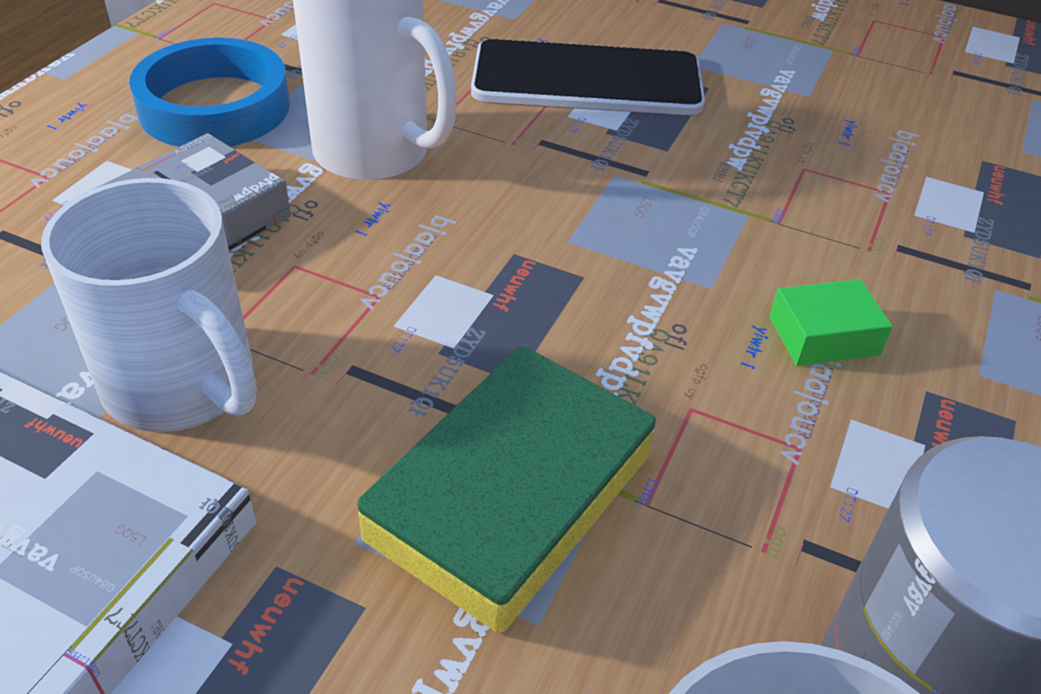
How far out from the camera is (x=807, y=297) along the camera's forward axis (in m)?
0.501

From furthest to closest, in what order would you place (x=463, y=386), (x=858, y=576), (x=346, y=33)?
1. (x=346, y=33)
2. (x=463, y=386)
3. (x=858, y=576)

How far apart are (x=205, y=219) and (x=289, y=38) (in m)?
0.316

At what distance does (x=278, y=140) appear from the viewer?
61.8cm

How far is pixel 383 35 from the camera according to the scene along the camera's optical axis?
531mm

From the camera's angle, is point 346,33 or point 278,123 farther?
point 278,123

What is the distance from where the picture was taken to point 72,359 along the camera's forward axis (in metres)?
0.479

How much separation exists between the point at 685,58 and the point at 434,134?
226 mm

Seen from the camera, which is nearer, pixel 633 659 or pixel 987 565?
pixel 987 565

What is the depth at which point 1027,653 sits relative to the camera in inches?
11.02

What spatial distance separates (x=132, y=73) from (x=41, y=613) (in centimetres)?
38.2

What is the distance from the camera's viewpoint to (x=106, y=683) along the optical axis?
0.357m

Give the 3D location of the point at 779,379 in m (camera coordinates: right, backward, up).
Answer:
(0.127, -0.488, -0.016)

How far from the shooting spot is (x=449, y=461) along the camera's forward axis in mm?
410

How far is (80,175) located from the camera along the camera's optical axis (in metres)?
0.583

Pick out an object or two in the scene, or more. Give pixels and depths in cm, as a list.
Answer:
- sponge (506,485): 40.2 cm

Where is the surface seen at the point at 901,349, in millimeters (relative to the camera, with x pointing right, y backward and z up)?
(194, -507, -1)

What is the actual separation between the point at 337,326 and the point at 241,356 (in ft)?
0.351
